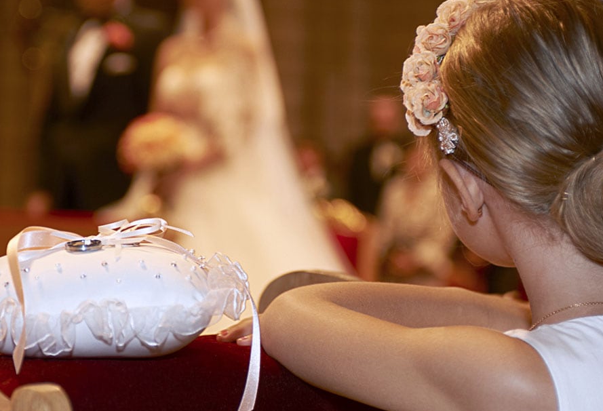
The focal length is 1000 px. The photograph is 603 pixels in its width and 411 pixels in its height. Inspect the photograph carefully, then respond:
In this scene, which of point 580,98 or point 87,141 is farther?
point 87,141

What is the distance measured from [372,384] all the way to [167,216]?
512cm

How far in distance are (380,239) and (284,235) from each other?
2852 mm

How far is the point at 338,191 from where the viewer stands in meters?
10.4

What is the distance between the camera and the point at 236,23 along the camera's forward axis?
6.32 metres

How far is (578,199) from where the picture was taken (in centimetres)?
127

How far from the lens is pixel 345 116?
11.0 metres

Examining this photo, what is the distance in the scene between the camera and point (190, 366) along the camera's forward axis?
133 centimetres

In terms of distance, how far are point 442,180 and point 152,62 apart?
549cm

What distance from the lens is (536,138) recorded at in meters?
1.27

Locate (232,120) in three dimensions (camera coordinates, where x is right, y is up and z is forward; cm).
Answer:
(-43, 53, 623)

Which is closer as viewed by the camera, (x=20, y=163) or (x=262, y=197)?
(x=262, y=197)

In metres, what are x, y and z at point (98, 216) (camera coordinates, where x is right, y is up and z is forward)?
(-1.25, -0.07, 6.12)

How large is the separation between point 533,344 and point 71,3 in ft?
31.3

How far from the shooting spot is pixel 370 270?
265 inches

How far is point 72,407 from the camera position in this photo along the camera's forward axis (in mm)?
1141

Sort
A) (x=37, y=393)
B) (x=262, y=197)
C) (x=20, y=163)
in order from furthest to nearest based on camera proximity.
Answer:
(x=20, y=163) > (x=262, y=197) > (x=37, y=393)

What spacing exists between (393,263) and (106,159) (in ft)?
9.00

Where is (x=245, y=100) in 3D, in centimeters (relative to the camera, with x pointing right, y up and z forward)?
(-35, 66, 624)

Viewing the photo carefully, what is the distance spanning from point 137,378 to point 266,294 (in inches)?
29.0

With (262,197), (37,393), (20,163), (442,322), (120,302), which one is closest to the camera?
(37,393)

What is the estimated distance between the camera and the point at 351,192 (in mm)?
10052

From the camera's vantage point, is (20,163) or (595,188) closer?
(595,188)
